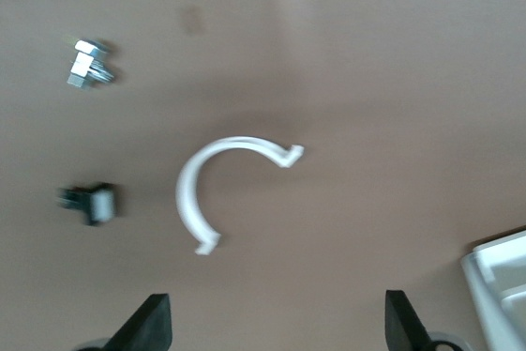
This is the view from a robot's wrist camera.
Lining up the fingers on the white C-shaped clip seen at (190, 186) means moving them 0.14 m left and 0.00 m up.
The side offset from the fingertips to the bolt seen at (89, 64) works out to 0.24 m left.
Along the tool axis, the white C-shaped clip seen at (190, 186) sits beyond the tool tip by 0.31 m.
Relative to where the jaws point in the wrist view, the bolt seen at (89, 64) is 0.15 m up.
